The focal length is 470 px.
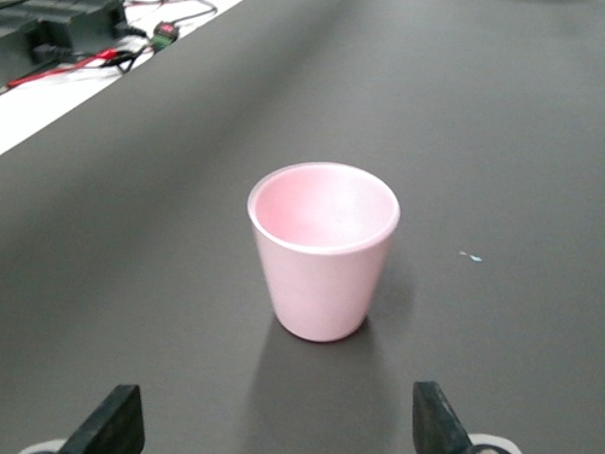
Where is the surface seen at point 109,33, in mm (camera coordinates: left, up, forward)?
(271, 272, 663)

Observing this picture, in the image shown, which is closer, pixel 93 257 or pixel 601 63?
pixel 93 257

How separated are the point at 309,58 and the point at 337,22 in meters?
0.170

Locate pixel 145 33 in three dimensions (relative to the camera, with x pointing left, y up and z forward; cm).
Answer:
(22.7, 28.1, 68.5)

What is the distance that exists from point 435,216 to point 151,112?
0.323 meters

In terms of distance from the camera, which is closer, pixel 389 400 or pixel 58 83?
pixel 389 400

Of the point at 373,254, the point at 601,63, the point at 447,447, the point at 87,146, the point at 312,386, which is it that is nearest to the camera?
the point at 447,447

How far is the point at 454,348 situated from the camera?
270 mm

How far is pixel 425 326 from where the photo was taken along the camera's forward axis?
0.283 meters

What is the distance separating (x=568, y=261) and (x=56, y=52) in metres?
0.621

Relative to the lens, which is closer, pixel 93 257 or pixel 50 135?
pixel 93 257

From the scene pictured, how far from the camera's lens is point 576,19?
77.9cm

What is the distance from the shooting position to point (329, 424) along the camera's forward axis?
0.234 metres

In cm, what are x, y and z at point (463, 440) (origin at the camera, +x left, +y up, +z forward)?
(-4.0, -5.3, 11.4)

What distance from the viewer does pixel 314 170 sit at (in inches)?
10.55

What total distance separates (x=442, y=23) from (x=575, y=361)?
0.646 metres

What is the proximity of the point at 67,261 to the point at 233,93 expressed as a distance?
296 millimetres

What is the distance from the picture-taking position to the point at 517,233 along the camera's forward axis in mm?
351

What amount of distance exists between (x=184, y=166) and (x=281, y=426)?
0.872 feet

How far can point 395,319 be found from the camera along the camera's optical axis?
0.945 ft

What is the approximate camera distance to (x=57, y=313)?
29.1cm

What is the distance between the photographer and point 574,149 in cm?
44.9

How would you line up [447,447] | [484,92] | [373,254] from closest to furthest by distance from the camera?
1. [447,447]
2. [373,254]
3. [484,92]
